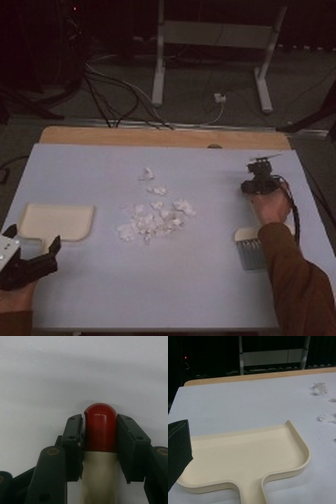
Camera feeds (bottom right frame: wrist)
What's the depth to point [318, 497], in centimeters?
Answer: Around 17.0cm.
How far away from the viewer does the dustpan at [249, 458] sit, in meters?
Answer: Around 0.213m.
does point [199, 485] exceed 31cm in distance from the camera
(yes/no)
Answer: No.
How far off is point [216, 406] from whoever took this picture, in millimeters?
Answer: Around 328mm.
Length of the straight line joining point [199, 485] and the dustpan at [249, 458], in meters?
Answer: Around 0.074m.
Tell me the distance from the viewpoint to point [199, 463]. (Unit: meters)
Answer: Around 0.208m.
